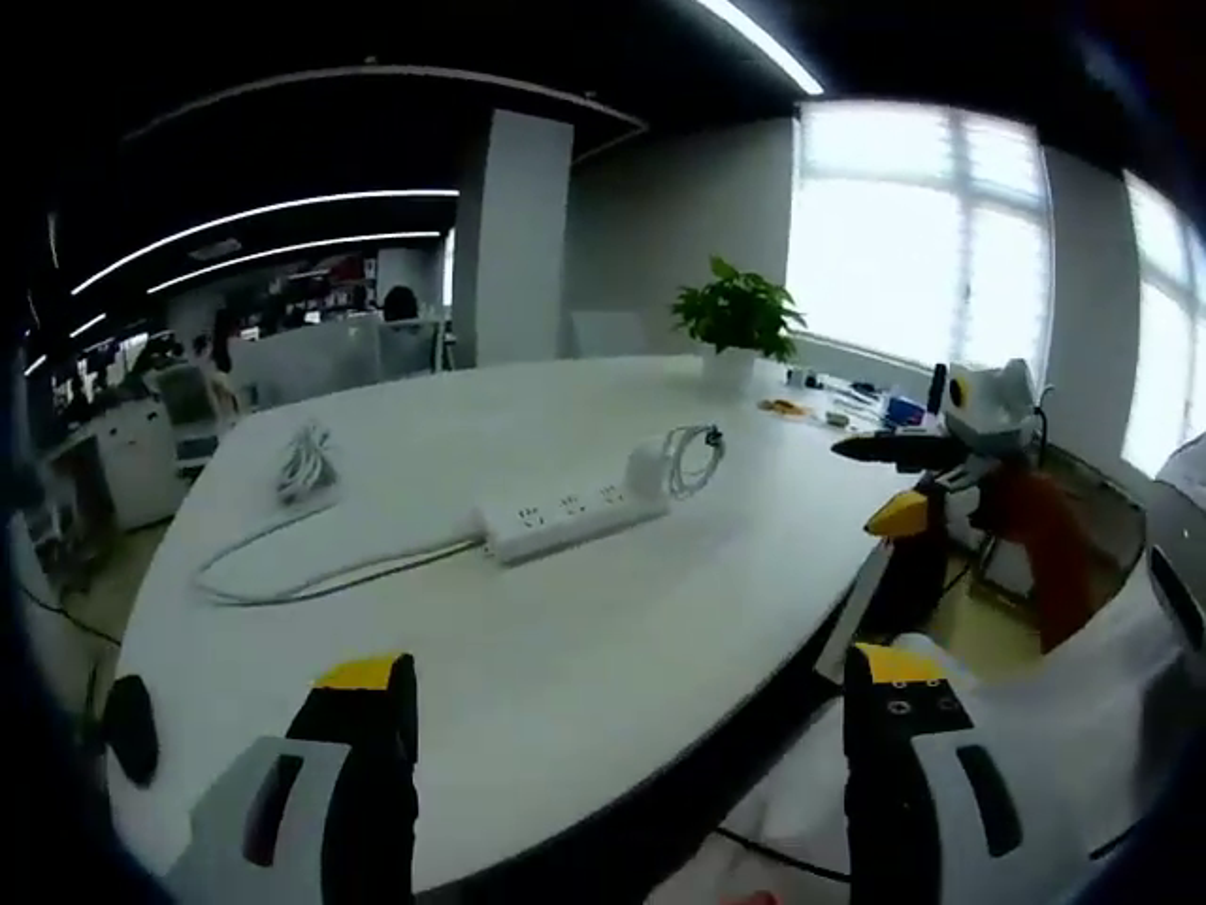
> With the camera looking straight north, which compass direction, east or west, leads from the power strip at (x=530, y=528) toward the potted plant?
east
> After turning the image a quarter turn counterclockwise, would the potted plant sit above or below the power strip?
above
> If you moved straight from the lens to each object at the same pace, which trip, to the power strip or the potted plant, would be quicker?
the power strip
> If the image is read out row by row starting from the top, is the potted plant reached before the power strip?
yes
